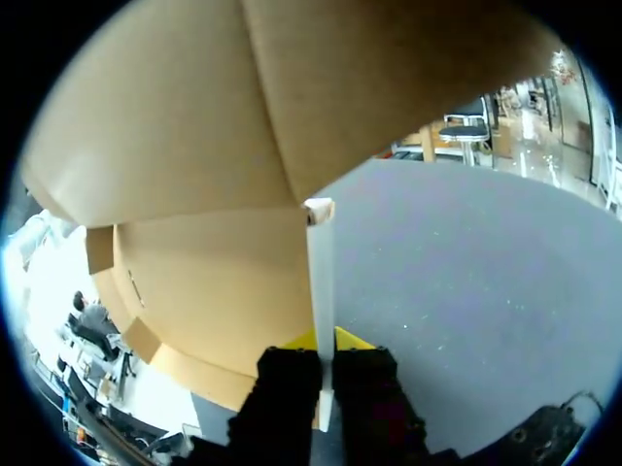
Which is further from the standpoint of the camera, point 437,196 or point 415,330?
point 437,196

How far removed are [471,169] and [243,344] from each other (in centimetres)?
51.8

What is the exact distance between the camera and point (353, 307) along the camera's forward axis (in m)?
0.22

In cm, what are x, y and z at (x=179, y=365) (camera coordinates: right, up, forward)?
(-14.3, -11.4, 13.7)

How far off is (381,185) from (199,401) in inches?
20.83

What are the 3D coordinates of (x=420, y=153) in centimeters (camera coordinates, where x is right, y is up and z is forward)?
(121.9, 122.3, 220.2)

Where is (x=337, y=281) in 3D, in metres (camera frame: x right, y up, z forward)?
(0.016, -0.042, 0.264)

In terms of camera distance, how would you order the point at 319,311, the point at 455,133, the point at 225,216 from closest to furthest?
the point at 319,311, the point at 225,216, the point at 455,133

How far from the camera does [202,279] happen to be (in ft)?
0.37

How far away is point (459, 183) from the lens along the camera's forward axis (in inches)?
12.90

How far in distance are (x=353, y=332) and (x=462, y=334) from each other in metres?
0.11

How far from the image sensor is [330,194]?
0.50 meters

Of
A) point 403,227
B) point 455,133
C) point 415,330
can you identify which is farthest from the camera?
point 455,133

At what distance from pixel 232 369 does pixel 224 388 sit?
2.0 cm

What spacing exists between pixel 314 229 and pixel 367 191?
41.0cm

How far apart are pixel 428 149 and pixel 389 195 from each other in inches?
83.62

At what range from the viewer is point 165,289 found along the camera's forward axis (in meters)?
0.12

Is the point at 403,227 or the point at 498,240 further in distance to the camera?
the point at 403,227

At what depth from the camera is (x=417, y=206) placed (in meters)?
0.33

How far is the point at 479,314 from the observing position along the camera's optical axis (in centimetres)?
15.0

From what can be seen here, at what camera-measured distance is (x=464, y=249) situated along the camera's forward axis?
21.7 cm

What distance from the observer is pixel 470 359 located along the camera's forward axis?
124mm

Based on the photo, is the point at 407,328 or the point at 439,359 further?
the point at 407,328
